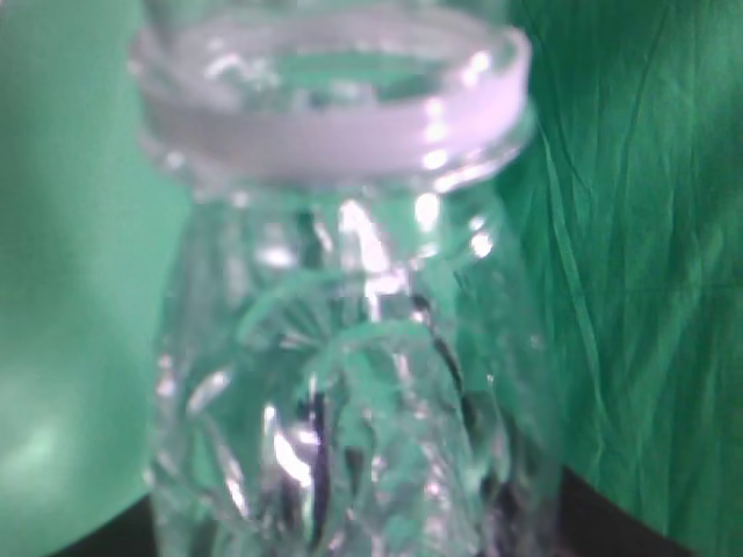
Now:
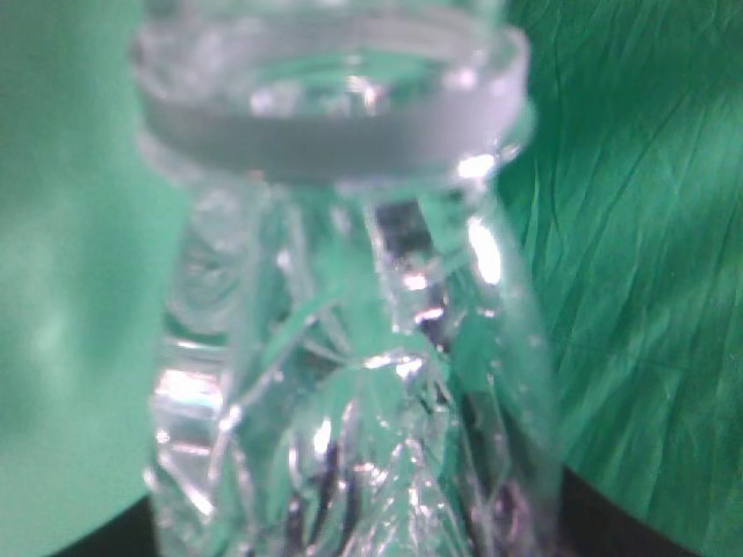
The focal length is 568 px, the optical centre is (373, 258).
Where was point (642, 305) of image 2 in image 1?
[690, 231]
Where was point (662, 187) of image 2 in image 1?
[674, 106]
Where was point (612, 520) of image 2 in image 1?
on the gripper
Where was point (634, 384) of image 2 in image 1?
[706, 314]
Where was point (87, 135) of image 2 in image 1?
[69, 238]
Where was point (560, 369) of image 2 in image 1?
[624, 320]
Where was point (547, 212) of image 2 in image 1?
[564, 168]
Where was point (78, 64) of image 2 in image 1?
[40, 178]
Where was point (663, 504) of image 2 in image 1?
out of view
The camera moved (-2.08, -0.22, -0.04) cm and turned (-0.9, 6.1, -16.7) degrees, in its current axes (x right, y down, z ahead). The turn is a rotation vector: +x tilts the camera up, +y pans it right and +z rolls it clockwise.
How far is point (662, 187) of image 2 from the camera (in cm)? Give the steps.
In image 1: (674, 106)
Lens distortion: small
With the camera's turn undone = (674, 106) rotated by (0.9, -6.1, 16.7) degrees = (632, 185)
Disparity in x = 632 − 662 = -30 px
Pixels from centre = 632 − 373 = 259 px
Depth = (focal length × move right − pixels from centre × move ahead) / disparity = (568 × (-2.08) − 259 × (-0.04)) / (-30) = (-1181.44 − (-10.36)) / (-30) = -1171.08 / (-30) = 39.0 cm
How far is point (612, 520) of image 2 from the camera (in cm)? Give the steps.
In image 1: it moves with the camera, so can't triangulate
Estimated depth ≈ 7.3 cm
